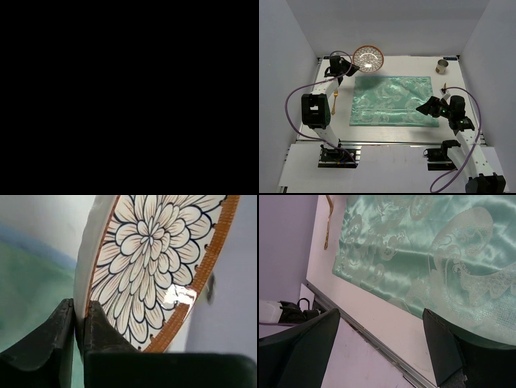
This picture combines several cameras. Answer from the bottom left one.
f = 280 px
**Question:** i need the depth for the plate at (155, 235)
(Unit: cm) Round it. Just the number.
**Answer:** 21

**Question:** I want to know how far point (159, 199) is from the camera. (Unit: cm) Round it. Just the number.
**Answer:** 19

**Question:** Along the viewing direction, how far away is point (70, 271) (cm)? Round it. Just the number.
**Answer:** 38

**Question:** Is it point (30, 344) or point (148, 264) that's farther from the camera?
**Answer:** point (148, 264)

